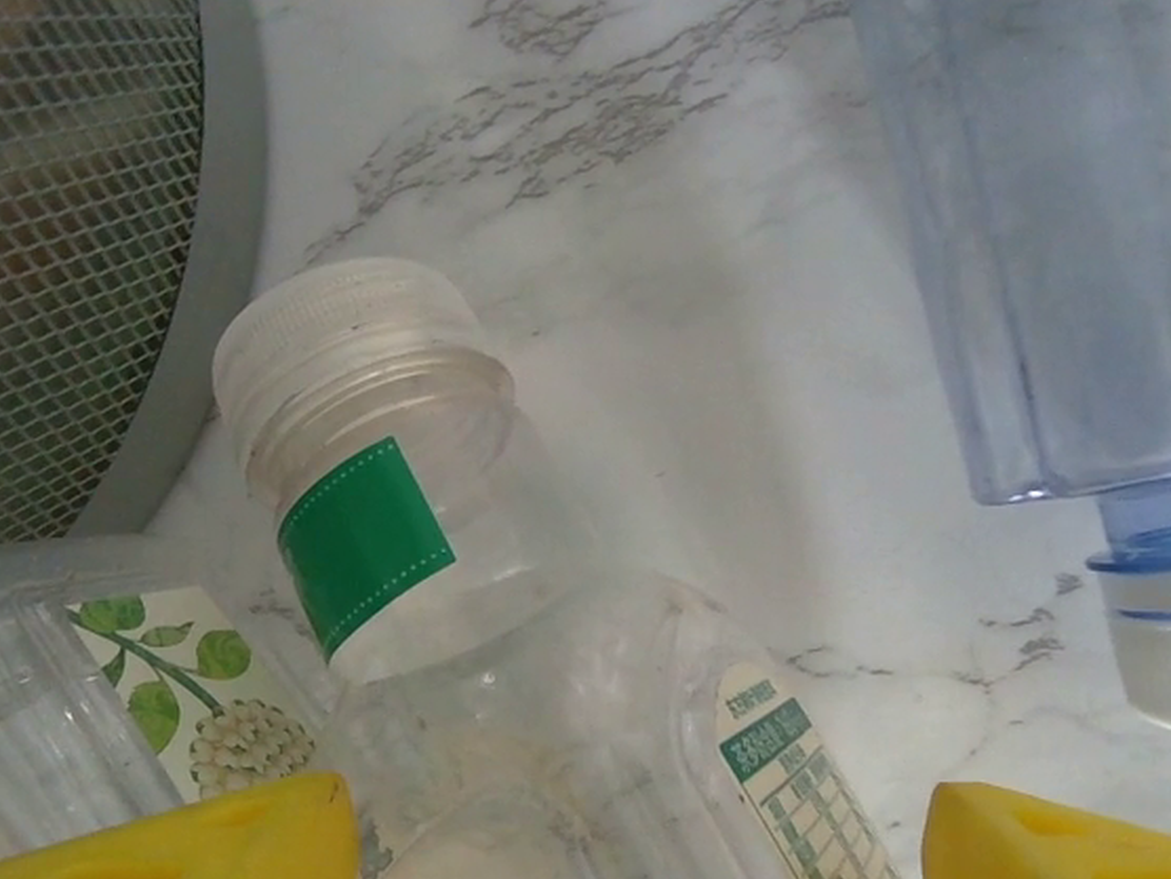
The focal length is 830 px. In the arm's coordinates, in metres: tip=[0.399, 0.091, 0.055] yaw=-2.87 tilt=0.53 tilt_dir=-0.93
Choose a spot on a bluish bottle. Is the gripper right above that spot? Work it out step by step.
Bluish bottle: pixel (1100, 264)
Going straight down, the gripper lands at: (696, 741)
Offset right in the image ≈ 0.061 m
Offset up in the image ≈ 0.073 m
Image right, in the arm's axes = (cos(yaw), sin(yaw)) = (cos(-2.87), sin(-2.87)) = (-0.963, -0.268)
Image up, in the arm's axes = (-sin(yaw), cos(yaw)) = (0.268, -0.963)
Move = offset right × image right + offset up × image up = 0.061 × (-0.963, -0.268) + 0.073 × (0.268, -0.963) = (-0.039, -0.087) m
New position = tip + move = (0.399, 0.091) + (-0.039, -0.087) = (0.360, 0.004) m
Distance to move = √((-0.039)² + (-0.087)²) = 0.095 m
Lined up (within 0.02 m)? 0.095 ≥ 0.02, so no
